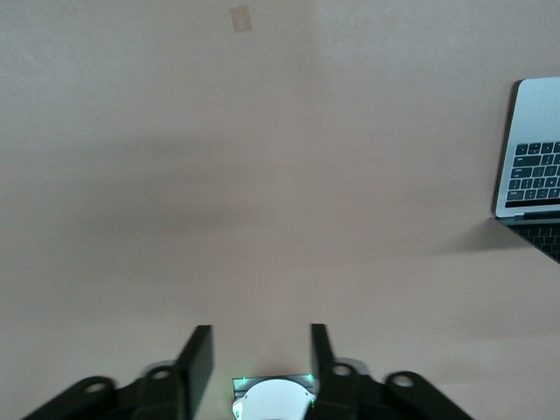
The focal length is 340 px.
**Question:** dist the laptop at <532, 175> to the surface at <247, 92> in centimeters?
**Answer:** About 45.4 cm

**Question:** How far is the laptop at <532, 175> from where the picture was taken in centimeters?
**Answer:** About 52.2 cm

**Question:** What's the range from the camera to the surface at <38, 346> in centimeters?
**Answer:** About 64.9 cm

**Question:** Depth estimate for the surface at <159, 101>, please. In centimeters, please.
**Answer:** About 48.0 cm

